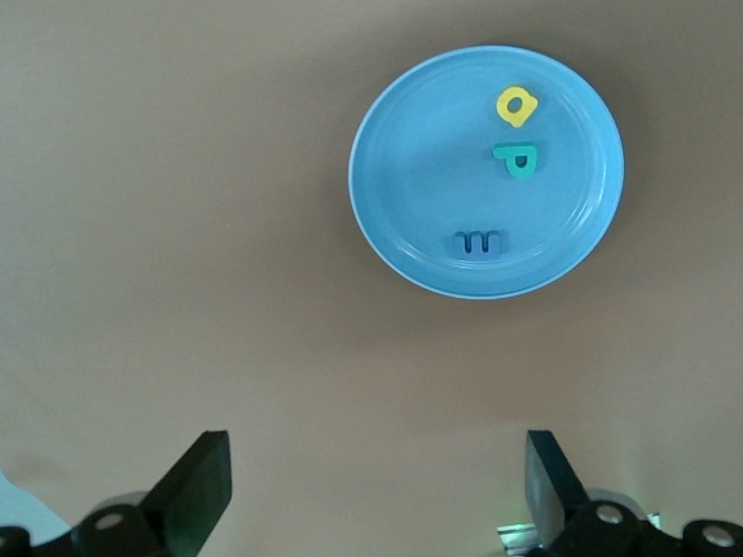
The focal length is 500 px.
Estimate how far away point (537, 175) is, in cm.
37.5
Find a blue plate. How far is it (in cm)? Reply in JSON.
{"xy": [480, 204], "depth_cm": 39.1}
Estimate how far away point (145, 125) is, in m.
0.385
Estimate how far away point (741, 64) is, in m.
0.334
